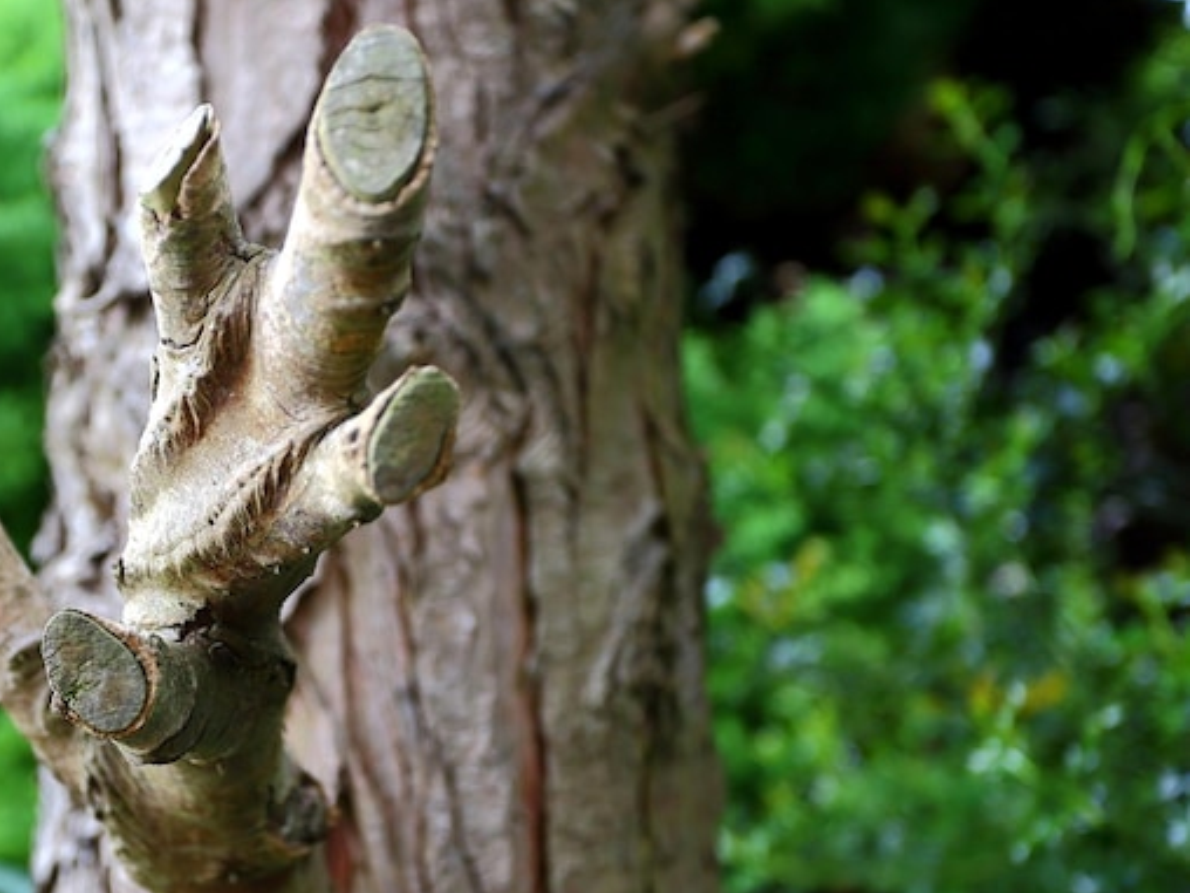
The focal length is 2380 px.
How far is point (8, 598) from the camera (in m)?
0.630
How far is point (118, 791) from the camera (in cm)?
61.5
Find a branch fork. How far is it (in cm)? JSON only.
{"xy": [233, 512], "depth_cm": 52.2}
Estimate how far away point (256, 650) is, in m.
0.565
